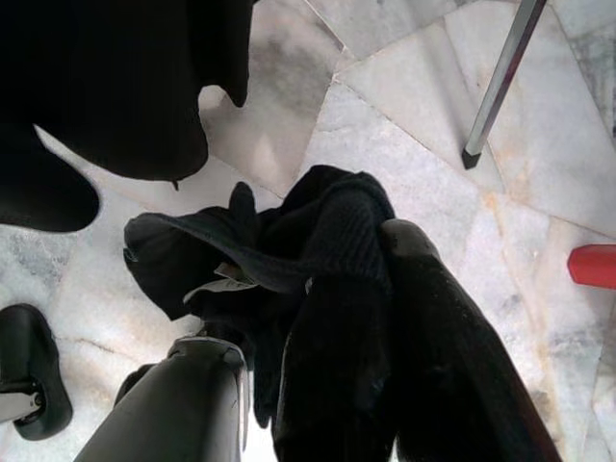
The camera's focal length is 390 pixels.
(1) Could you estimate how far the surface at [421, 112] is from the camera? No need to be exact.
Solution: 26 inches
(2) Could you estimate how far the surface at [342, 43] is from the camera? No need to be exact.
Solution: 25 inches
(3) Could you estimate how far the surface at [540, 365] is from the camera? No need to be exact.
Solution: 27 inches
